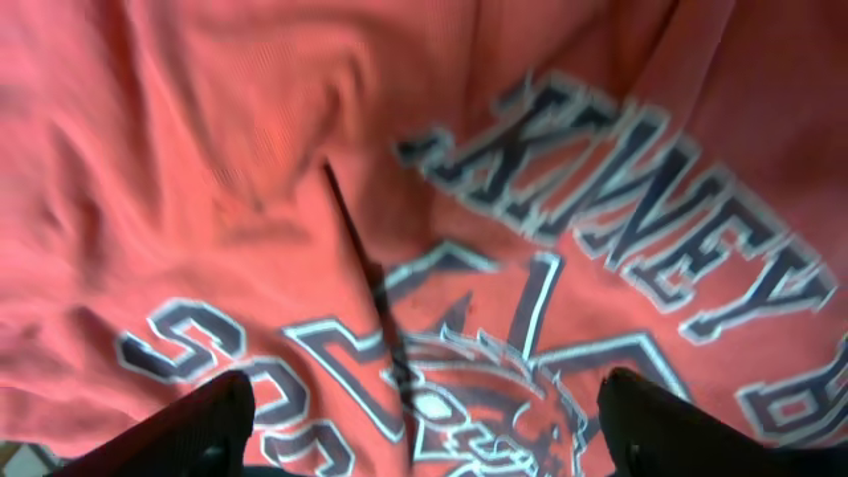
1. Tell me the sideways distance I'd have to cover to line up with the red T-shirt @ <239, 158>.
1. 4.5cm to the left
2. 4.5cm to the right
1.
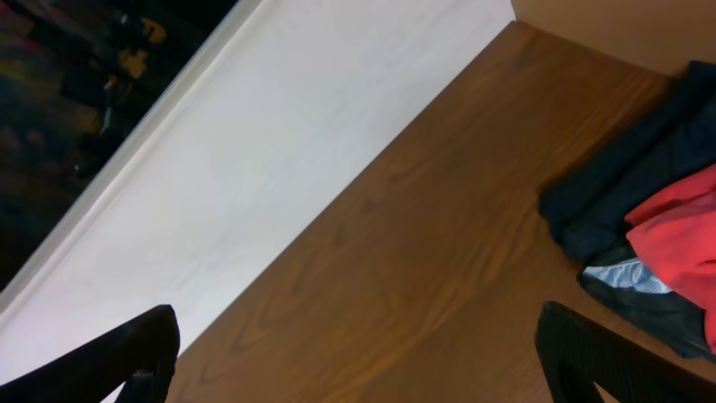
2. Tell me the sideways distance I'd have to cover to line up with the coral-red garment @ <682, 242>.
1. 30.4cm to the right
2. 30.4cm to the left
1.
